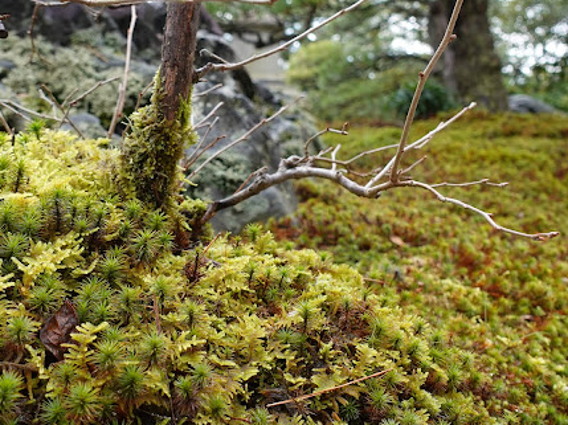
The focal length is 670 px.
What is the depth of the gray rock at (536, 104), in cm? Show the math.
Edges: (508, 108), (559, 110)
Actual size ≈ 17.0 cm
Size in the image = √((559 - 508)² + (110 - 108)²) = 51 px
Depth = focal length × actual size / size in the image = 670 × 17.0 / 51 = 223.3 cm
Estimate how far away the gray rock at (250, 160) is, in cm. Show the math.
Edges: (232, 75), (232, 232)
Actual size ≈ 17.3 cm
Size in the image = 232 - 75 = 157 px
Depth = focal length × actual size / size in the image = 670 × 17.3 / 157 = 73.8 cm
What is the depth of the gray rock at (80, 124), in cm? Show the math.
Edges: (65, 120), (106, 135)
Actual size ≈ 4.4 cm
Size in the image = √((106 - 65)² + (135 - 120)²) = 44 px
Depth = focal length × actual size / size in the image = 670 × 4.4 / 44 = 67.0 cm
